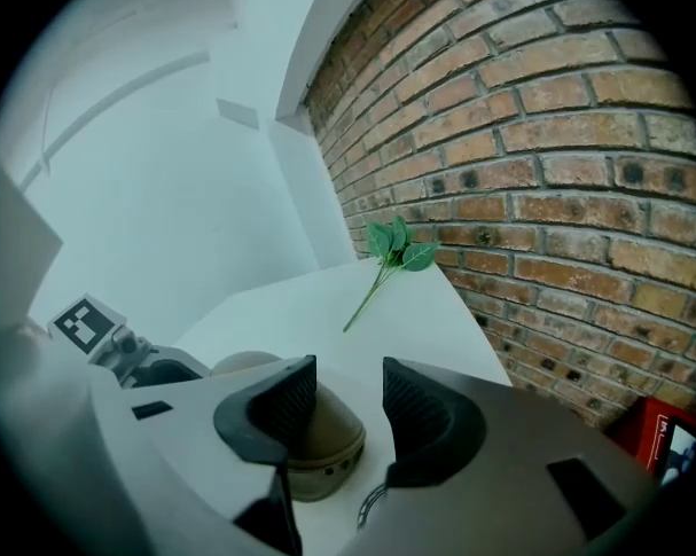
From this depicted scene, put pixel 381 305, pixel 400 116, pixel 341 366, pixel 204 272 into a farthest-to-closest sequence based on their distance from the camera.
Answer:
pixel 204 272 > pixel 400 116 > pixel 381 305 > pixel 341 366

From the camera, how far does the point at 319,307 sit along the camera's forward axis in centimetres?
34.5

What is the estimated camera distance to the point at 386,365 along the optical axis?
96 mm

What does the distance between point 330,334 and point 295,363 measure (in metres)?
0.173

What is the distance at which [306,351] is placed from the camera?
9.41 inches

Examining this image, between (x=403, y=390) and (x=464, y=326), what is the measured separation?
0.497 feet

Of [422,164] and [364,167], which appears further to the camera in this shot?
[364,167]

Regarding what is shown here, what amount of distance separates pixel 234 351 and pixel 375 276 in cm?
33.3

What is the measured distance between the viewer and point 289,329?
1.007 ft

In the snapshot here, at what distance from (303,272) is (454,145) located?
30.95 inches

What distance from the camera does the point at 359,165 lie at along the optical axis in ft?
1.708

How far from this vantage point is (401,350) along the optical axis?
0.189m

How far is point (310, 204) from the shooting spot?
721 mm

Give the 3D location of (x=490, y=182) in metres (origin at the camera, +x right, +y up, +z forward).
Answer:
(0.263, 0.173, 0.241)

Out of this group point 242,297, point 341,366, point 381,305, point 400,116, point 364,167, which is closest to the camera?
point 341,366

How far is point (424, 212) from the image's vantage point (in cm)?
40.7

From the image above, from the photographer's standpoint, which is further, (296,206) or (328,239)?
(328,239)

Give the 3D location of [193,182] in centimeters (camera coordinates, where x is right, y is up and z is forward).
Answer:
(-70.7, 43.1, 56.5)

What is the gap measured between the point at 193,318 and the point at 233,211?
0.568 m

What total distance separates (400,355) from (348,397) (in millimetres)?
73

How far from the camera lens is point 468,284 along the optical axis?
0.389m

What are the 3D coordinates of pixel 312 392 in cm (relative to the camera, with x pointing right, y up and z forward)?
(-2.2, -7.2, 9.7)

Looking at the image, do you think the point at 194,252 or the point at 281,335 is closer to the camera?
the point at 281,335
